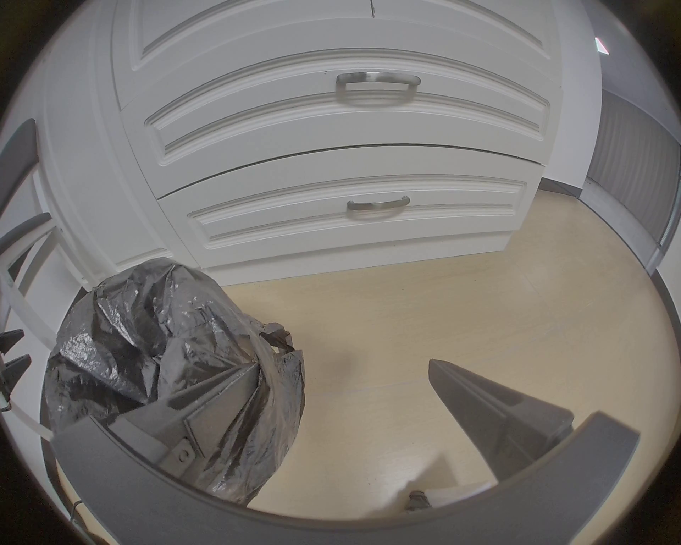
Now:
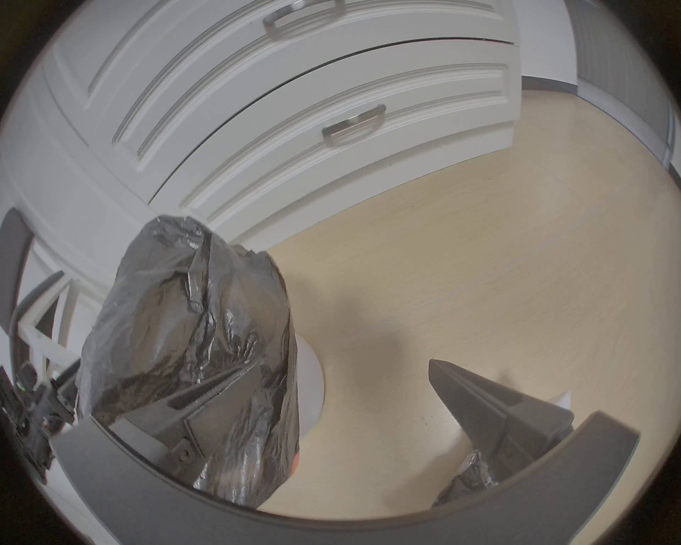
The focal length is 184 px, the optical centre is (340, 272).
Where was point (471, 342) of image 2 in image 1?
[420, 425]
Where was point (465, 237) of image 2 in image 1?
[439, 333]
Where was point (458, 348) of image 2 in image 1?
[408, 428]
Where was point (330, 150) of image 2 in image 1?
[347, 221]
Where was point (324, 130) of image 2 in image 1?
[349, 204]
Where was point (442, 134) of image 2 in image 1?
[447, 233]
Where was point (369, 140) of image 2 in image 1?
[384, 223]
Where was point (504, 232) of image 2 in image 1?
[473, 335]
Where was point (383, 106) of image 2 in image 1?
[408, 200]
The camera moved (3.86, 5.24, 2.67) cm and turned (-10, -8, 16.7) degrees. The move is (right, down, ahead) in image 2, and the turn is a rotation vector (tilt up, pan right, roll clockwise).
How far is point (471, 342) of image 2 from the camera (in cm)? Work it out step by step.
Match in image 1: (420, 425)
Lens distortion: too large to triangulate
Depth by eye ≈ 18.9 cm
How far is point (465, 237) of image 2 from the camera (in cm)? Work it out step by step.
Match in image 1: (439, 333)
Lens distortion: too large to triangulate
Depth by eye ≈ 25.7 cm
